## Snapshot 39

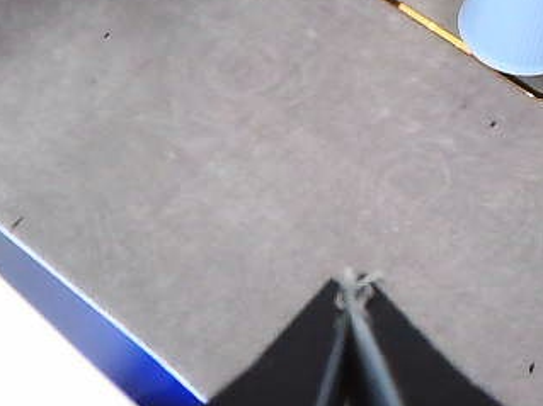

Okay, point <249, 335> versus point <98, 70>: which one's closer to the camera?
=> Point <249, 335>.
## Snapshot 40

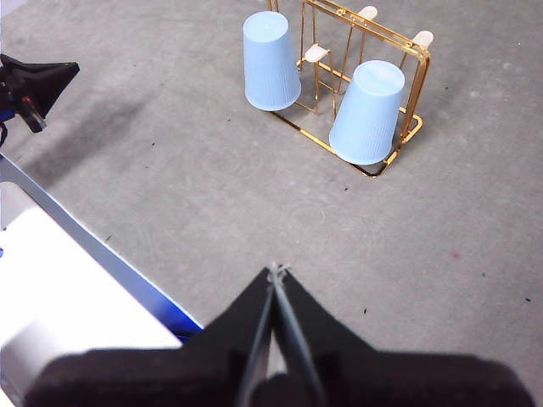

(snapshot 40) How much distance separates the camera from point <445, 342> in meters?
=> 0.43 m.
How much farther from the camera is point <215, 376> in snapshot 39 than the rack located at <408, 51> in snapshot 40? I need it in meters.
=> 0.07 m.
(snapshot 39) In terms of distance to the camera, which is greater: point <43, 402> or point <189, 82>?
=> Point <189, 82>.
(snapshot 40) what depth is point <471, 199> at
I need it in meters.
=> 0.50 m.
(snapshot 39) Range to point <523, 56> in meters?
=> 0.46 m.
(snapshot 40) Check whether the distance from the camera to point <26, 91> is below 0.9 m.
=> Yep.
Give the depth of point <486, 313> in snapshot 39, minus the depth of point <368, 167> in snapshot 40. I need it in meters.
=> -0.08 m.
